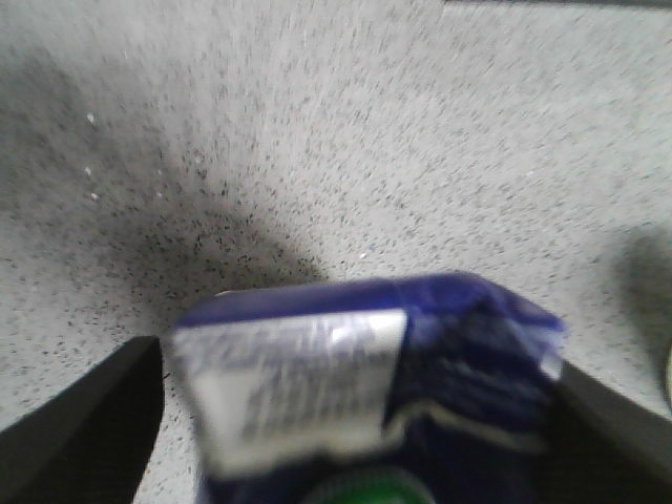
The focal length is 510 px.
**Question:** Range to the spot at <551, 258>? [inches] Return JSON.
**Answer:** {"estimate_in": 13.1}

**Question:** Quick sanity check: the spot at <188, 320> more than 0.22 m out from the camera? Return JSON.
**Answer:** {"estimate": false}

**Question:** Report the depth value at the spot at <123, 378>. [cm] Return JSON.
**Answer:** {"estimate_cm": 8.8}

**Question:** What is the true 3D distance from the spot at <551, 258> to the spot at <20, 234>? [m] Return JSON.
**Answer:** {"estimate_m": 0.312}

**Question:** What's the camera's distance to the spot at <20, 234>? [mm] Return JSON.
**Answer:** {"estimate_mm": 274}

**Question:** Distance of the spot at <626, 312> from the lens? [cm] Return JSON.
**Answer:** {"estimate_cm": 33.8}

